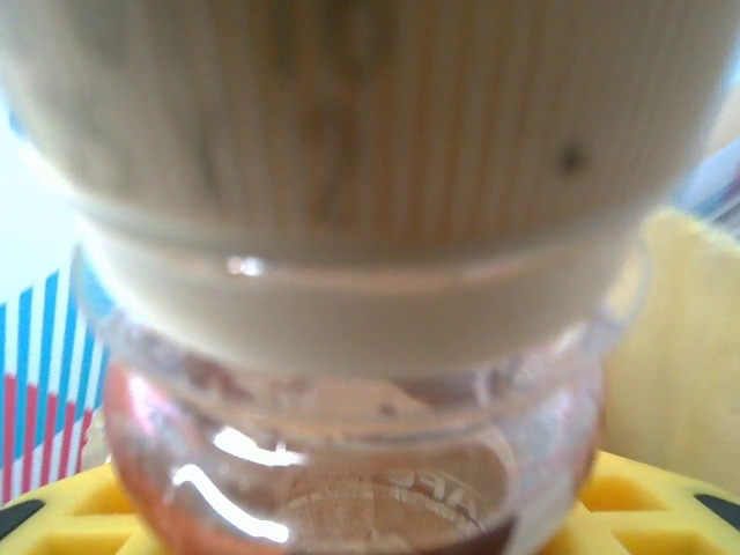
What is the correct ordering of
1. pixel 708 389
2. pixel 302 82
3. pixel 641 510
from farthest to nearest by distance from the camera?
pixel 708 389, pixel 302 82, pixel 641 510

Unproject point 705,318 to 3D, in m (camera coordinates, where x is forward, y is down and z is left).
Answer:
(0.178, 0.016, -0.136)

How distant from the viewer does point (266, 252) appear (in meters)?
0.10

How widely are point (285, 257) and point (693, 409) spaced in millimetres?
204

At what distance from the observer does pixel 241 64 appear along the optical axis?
8.3 cm

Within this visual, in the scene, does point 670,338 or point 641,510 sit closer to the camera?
point 641,510

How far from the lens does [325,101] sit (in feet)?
0.29

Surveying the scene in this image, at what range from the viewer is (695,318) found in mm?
182

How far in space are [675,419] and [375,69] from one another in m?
0.22

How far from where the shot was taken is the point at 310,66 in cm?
8.4

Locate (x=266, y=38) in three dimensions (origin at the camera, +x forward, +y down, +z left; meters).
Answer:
(0.081, -0.043, 0.017)

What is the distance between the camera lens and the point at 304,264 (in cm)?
10.3

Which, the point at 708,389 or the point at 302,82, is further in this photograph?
the point at 708,389

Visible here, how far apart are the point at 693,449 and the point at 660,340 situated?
2.15 inches

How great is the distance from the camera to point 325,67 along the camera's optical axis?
0.09 meters

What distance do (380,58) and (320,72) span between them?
0.01 m

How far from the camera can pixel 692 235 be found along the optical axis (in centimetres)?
16.4
